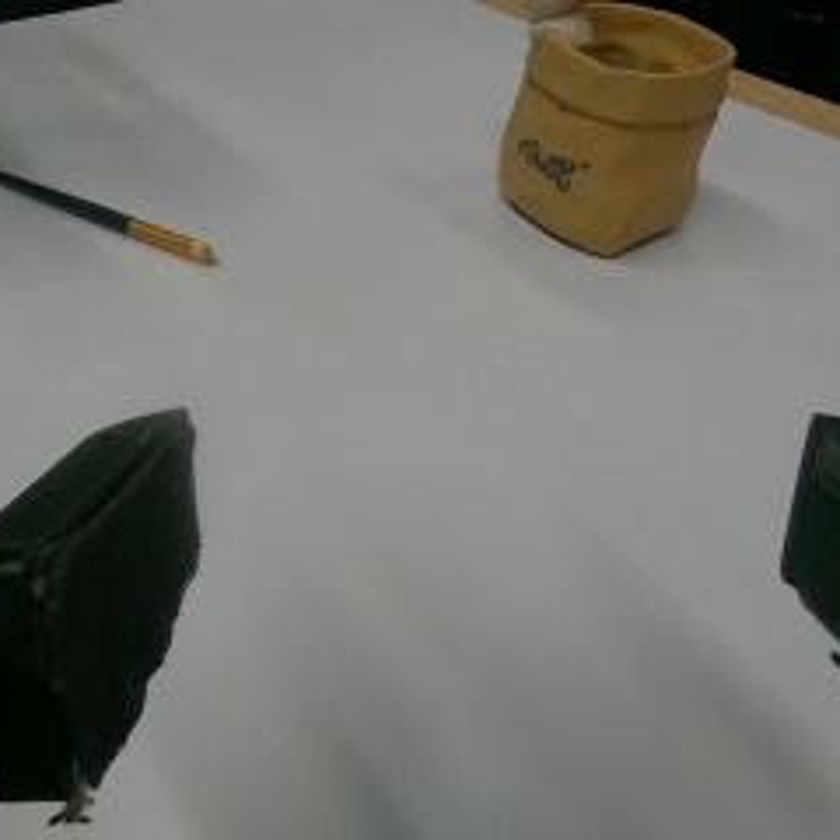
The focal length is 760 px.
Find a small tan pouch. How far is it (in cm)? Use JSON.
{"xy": [617, 131], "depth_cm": 28.1}
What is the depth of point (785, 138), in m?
0.40
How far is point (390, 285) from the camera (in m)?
0.30
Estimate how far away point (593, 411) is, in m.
0.26
